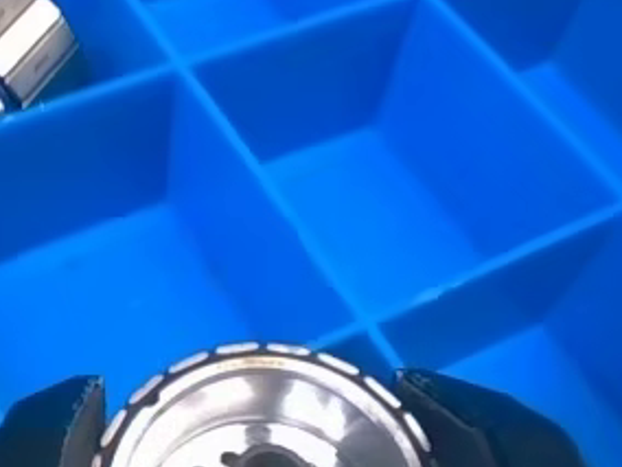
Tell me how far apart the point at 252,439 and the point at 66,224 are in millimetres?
79

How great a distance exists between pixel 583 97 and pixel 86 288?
0.392ft

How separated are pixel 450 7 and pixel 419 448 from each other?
108 millimetres

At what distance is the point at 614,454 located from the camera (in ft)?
0.493

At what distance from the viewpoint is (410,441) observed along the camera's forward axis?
3.69 inches

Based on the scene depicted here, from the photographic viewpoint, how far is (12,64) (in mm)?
150

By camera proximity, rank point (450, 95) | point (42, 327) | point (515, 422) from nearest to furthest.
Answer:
1. point (515, 422)
2. point (42, 327)
3. point (450, 95)

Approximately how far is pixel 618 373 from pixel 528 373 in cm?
1.4

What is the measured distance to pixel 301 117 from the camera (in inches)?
6.96

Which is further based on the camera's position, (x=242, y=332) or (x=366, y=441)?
(x=242, y=332)

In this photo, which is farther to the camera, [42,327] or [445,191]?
[445,191]

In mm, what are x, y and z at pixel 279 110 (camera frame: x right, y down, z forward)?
(-6, -23, 172)

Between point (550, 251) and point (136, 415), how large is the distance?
77 millimetres

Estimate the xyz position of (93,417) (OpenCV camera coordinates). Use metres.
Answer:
(-0.025, 0.022, 0.097)

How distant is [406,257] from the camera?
0.566 ft

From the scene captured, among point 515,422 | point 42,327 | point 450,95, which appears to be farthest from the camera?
point 450,95

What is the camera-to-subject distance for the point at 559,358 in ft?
0.526

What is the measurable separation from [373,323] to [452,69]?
0.063 meters

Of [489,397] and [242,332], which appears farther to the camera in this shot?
[242,332]

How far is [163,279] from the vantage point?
15.9 centimetres

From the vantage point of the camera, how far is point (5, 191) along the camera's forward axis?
144 mm

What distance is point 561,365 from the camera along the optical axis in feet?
0.524

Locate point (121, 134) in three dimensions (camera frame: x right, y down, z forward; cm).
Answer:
(-3.3, -1.7, 15.1)
